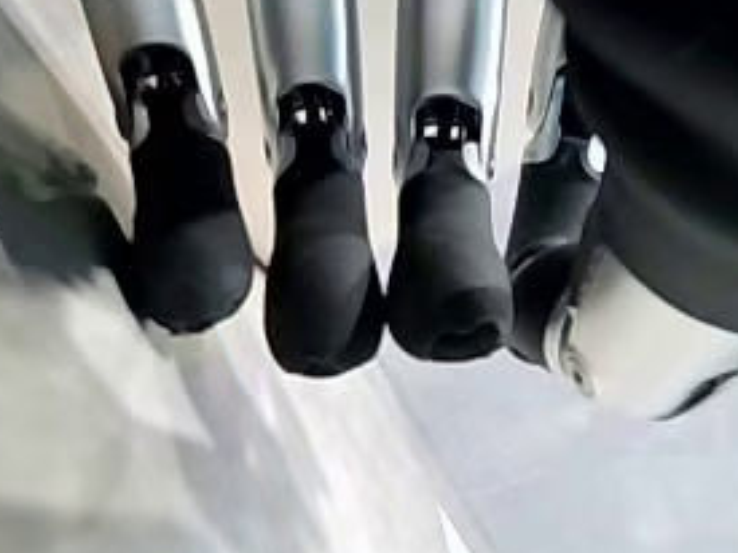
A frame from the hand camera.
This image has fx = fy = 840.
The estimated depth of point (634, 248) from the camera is 0.09 metres.
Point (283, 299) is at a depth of 0.12 metres.
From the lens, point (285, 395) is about 0.19 metres away.
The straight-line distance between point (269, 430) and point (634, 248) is 0.10 metres.
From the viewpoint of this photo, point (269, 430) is 0.17 metres away.
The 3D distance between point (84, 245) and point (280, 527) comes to 0.06 metres.
